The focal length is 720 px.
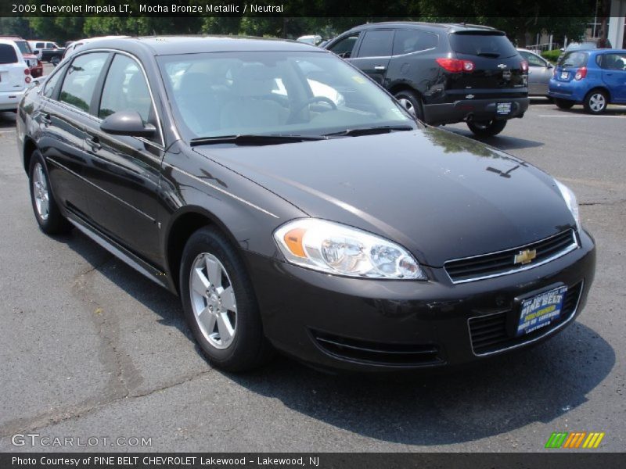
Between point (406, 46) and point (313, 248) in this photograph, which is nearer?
point (313, 248)

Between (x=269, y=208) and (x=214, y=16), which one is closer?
(x=269, y=208)

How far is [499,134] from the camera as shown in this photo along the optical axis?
1230 centimetres

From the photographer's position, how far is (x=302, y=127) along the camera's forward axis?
4324 millimetres

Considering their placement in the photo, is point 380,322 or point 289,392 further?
point 289,392

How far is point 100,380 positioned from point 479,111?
815 centimetres

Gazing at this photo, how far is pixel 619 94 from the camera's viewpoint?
622 inches

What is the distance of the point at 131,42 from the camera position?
15.9 feet

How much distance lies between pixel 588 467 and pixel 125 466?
190 centimetres

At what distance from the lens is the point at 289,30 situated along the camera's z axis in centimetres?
4506

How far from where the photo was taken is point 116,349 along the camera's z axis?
4.04 metres

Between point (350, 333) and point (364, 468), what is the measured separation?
551 millimetres

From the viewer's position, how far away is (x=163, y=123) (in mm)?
4125

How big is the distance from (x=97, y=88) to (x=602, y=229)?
438cm

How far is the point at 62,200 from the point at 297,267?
10.3 ft

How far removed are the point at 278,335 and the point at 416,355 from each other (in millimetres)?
629

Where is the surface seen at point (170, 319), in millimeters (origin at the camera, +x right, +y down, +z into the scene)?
(-879, 525, 4438)

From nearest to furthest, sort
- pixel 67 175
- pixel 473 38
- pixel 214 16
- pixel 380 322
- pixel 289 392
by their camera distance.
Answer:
pixel 380 322
pixel 289 392
pixel 67 175
pixel 473 38
pixel 214 16

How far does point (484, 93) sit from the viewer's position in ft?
34.8

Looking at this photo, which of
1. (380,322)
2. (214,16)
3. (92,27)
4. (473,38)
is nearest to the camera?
(380,322)

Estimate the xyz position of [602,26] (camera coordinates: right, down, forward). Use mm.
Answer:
(12868, -9281, 31922)

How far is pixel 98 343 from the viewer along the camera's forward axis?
13.5 feet

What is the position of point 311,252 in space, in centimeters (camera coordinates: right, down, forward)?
(-1, 8, 312)
